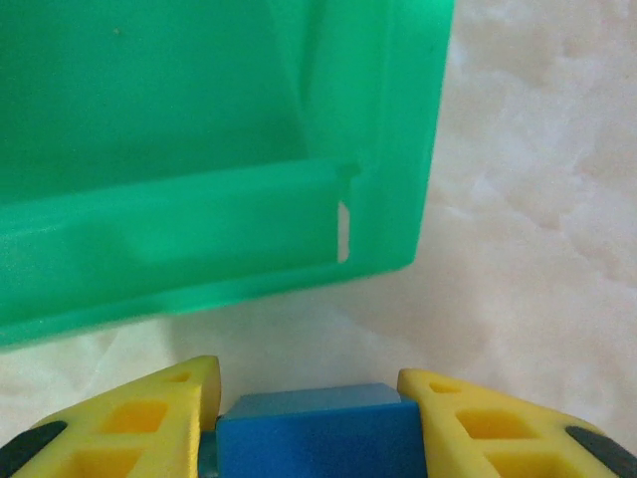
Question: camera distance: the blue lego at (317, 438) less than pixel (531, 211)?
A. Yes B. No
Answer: A.

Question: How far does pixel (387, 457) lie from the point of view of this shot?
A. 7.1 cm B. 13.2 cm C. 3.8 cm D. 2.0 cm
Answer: A.

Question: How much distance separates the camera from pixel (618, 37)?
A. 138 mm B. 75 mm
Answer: A.

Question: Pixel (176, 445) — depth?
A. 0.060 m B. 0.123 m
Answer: A.

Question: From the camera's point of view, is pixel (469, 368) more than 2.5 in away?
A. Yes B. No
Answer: A.

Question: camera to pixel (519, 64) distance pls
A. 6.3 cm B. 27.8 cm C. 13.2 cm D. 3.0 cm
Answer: C.

